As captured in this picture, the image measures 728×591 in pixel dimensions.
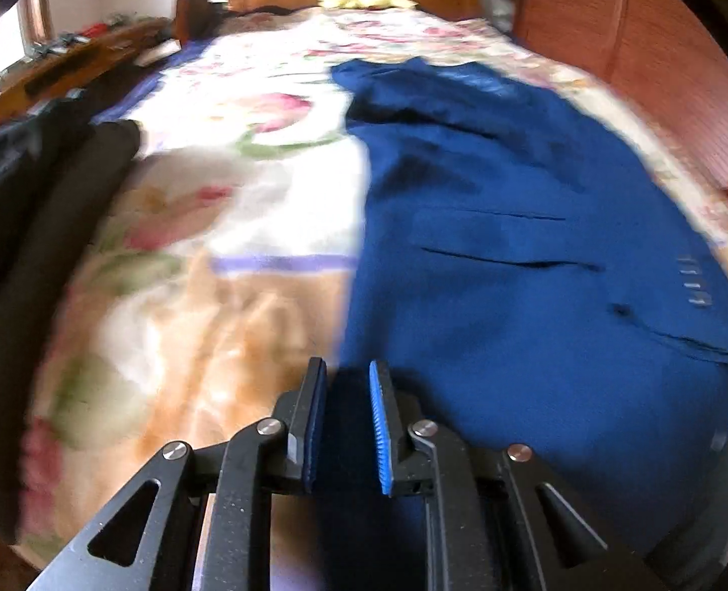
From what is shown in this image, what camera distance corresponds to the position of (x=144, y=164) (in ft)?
0.774

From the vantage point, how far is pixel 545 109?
1.184 ft

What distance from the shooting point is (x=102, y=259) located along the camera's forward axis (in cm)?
15.7

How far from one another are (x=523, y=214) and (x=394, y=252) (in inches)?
3.89

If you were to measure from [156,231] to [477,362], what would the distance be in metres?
0.207

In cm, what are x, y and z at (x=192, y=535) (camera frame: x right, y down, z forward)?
(-3.7, 5.4, 4.6)

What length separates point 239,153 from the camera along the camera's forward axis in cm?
23.6

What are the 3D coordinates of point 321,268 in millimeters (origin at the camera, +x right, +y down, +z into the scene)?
(-22, -14, 158)

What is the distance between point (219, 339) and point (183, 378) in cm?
2.3

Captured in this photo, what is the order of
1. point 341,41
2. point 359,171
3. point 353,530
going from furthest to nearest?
point 341,41, point 359,171, point 353,530

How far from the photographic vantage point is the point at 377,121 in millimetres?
248

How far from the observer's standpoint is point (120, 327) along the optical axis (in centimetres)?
12.3

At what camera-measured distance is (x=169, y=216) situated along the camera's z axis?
0.185 m

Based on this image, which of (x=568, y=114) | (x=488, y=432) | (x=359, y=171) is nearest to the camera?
(x=488, y=432)

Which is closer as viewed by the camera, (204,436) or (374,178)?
(204,436)

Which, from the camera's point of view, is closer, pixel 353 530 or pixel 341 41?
pixel 353 530

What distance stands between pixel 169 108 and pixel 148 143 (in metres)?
0.134

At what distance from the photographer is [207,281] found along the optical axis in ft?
0.475

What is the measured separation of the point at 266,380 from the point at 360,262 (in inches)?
2.97

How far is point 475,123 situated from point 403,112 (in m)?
0.067

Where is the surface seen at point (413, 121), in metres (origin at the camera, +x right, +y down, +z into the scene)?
(0.047, -0.158, 0.251)

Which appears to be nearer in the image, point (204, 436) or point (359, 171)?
point (204, 436)

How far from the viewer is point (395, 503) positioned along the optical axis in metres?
0.089
